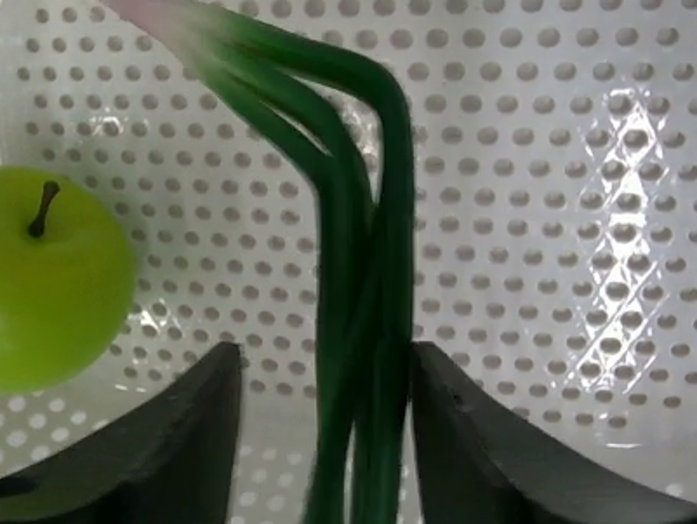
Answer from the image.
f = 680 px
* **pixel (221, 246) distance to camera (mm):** 267
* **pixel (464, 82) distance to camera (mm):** 228
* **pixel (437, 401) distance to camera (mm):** 119
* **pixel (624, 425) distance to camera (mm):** 256
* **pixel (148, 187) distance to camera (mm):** 266
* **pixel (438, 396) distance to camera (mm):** 118
